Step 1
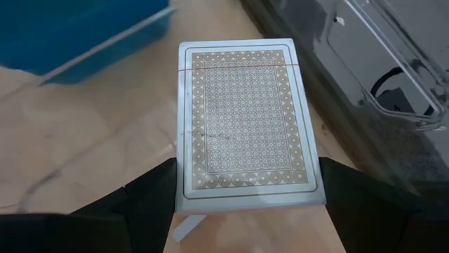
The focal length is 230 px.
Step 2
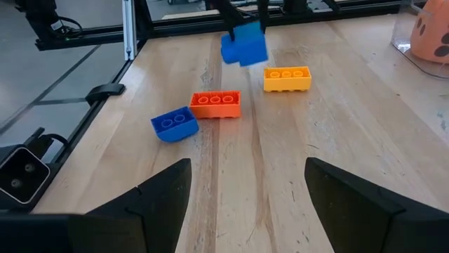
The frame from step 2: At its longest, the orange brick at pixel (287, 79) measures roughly 6.4 cm.
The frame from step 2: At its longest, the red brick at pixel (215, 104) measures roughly 6.4 cm.
